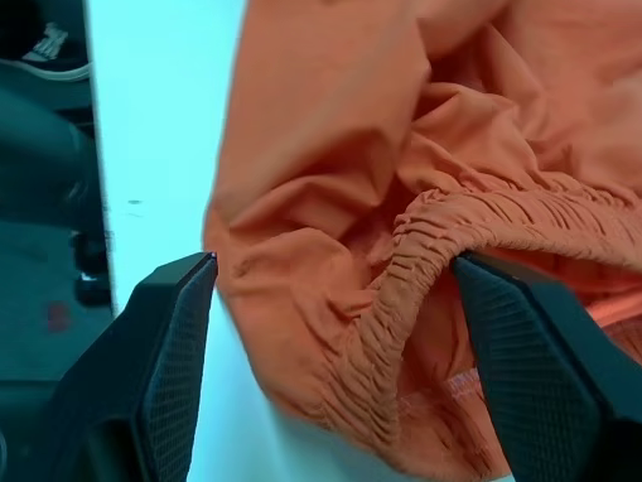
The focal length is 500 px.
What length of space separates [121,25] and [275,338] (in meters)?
0.162

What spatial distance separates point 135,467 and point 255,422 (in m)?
0.099

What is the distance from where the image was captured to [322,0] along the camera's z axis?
19.0cm

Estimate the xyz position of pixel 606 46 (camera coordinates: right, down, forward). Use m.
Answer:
(0.096, -0.066, 0.172)

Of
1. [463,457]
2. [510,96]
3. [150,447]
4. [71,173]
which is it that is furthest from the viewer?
[71,173]

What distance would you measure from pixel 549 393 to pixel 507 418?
0.046 ft

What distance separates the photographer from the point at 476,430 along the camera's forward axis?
4.48 inches

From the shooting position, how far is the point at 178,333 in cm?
7.5

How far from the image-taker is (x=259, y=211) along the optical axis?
0.477 feet

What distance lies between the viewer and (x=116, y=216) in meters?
0.179

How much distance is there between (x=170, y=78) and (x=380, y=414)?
16.1 centimetres

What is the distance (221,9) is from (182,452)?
19.4 centimetres

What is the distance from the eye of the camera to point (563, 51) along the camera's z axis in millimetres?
171

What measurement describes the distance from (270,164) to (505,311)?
8.7 centimetres

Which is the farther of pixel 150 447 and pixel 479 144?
pixel 479 144

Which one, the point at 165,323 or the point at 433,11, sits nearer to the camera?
the point at 165,323

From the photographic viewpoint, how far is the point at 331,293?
12.6 cm

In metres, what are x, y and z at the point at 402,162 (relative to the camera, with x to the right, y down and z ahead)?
(0.024, -0.023, 0.148)

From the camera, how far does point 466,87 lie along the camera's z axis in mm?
152

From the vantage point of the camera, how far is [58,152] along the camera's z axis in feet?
1.210

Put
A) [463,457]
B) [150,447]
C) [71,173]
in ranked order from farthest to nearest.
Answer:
[71,173] → [463,457] → [150,447]

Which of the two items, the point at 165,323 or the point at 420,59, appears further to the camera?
the point at 420,59

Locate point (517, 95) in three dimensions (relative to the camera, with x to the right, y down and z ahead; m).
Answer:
(0.062, -0.046, 0.160)
